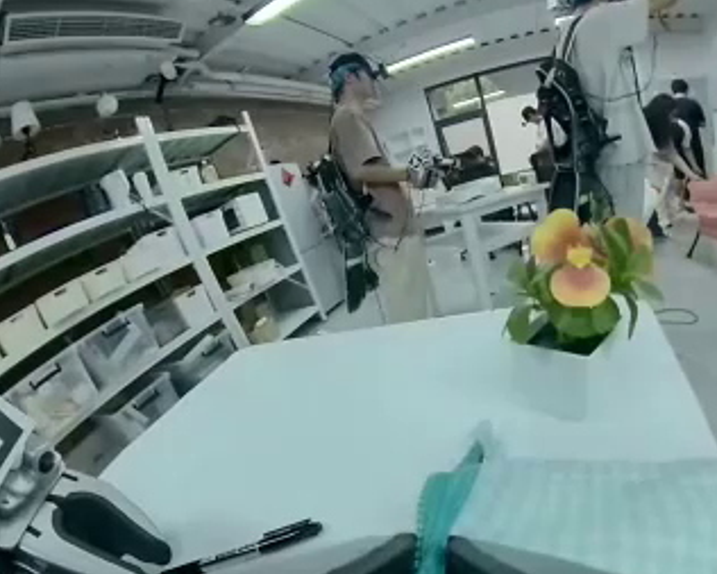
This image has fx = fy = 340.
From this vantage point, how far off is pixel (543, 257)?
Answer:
19 cm
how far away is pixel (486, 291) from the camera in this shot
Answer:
172 cm
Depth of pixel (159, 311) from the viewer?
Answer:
208 cm
